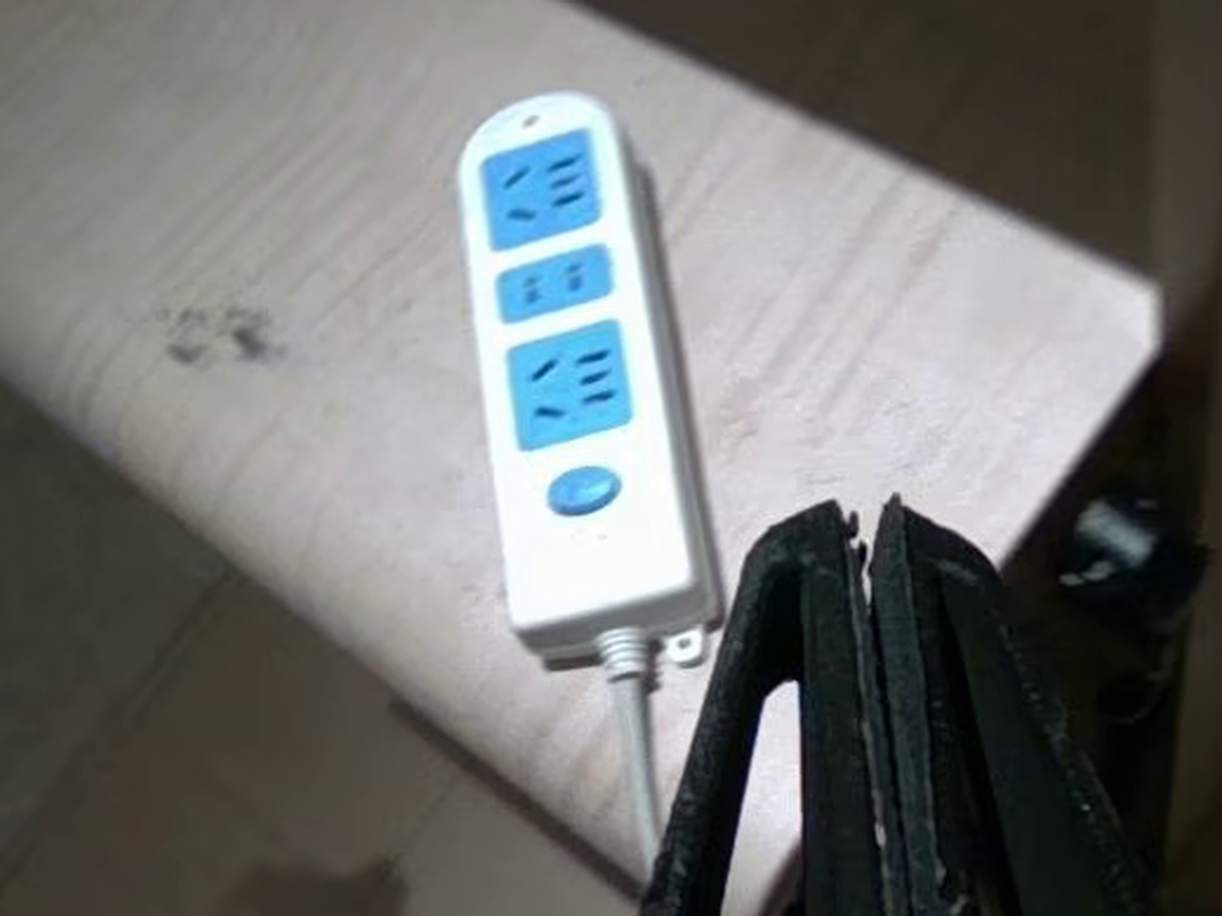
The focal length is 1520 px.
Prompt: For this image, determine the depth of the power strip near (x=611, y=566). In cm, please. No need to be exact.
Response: I'd say 39 cm.

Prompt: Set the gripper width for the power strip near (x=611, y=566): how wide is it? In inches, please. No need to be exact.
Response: 2 in or so.

